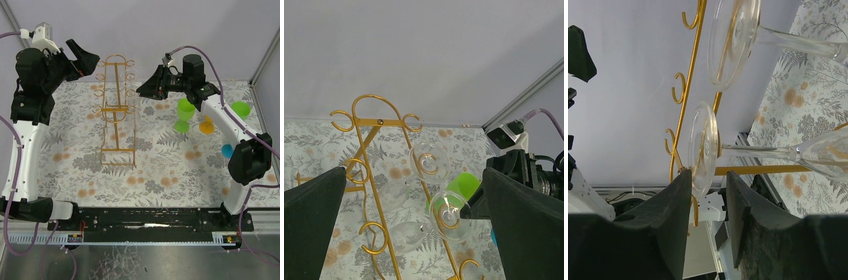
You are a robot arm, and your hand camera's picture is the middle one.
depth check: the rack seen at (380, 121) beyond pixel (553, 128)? no
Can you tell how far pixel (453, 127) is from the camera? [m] Estimated at 0.958 m.
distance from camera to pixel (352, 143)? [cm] The camera is 67.9 cm from pixel (352, 143).
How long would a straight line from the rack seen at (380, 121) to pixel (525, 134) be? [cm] Straight line: 22.9 cm.
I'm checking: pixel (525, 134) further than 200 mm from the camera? yes
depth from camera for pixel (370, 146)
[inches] About 27.8 in from the camera.
